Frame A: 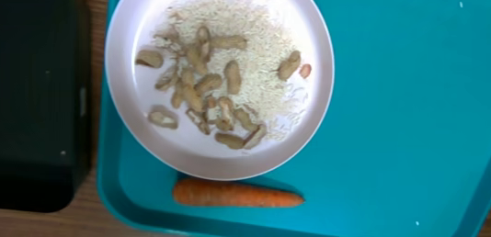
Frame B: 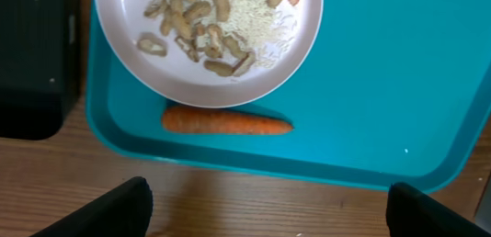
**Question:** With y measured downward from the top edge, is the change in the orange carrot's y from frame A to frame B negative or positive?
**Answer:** negative

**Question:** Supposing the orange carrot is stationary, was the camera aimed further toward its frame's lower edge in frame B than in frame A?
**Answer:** yes

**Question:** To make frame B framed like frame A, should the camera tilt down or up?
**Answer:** up

